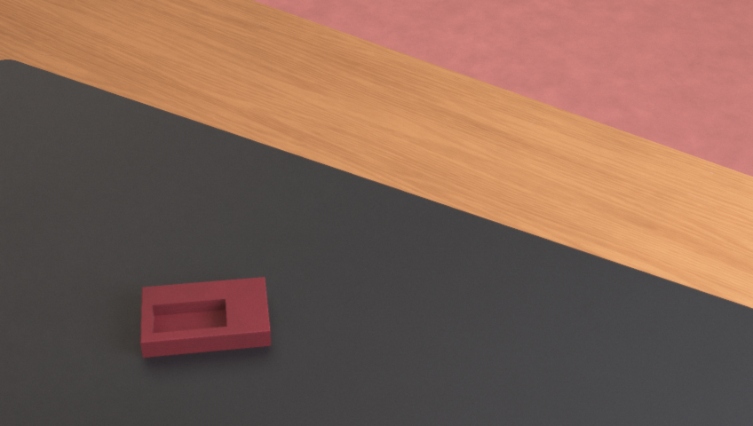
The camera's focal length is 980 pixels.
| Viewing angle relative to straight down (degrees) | 49 |
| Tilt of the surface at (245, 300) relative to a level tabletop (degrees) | 0 |
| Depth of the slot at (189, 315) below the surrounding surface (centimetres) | 0.9 |
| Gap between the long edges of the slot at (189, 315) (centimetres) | 2.2 |
